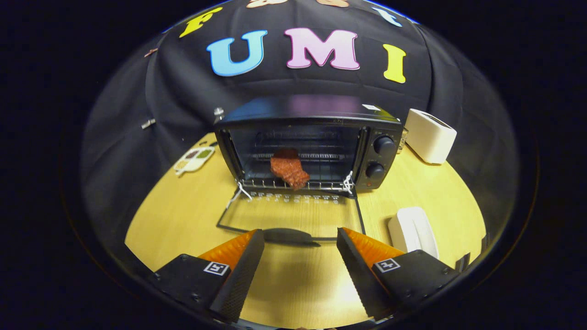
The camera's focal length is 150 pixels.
the door handle at 291,236 / the food at 289,172 distance:
13.2 centimeters
farther from camera (the toaster oven at 307,146 vs the food at 289,172):
The toaster oven
distant one of the door handle at 291,236, the spot at 175,209:
The spot at 175,209
closer: the spot at 229,178 or the spot at 390,165:
The spot at 390,165
lens-to-spot at 247,227 distance:
25.9 centimeters
